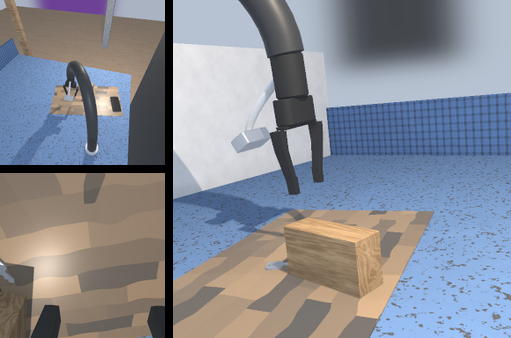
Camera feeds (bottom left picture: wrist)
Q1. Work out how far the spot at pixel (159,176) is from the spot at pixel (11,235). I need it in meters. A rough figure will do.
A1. 0.17 m

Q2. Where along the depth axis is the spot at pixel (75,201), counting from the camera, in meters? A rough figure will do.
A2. 0.16 m

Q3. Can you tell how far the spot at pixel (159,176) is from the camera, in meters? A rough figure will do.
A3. 0.15 m

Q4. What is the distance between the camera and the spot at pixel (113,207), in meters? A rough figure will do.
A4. 0.17 m

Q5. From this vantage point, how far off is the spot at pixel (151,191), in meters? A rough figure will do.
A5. 0.16 m

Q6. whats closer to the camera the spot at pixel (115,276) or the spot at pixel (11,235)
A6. the spot at pixel (11,235)

